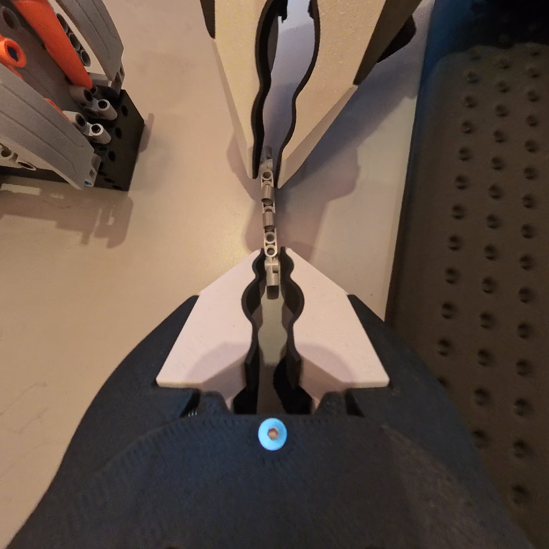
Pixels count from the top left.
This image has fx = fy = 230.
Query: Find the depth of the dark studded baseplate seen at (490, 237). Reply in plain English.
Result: Maybe 14.7 cm.
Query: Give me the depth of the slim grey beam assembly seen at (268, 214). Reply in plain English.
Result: 13.1 cm, roughly.
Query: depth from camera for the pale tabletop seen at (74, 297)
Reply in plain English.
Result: Estimated at 14.4 cm.
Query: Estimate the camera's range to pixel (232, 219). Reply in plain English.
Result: Pixel (232, 219) sits about 16.0 cm away.
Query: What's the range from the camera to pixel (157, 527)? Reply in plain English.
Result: Its depth is about 3.8 cm.
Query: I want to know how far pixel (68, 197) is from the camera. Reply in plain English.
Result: 15.5 cm from the camera.
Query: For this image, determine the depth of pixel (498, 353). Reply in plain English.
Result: 13.3 cm.
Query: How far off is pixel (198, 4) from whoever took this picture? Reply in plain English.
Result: Its depth is about 18.9 cm.
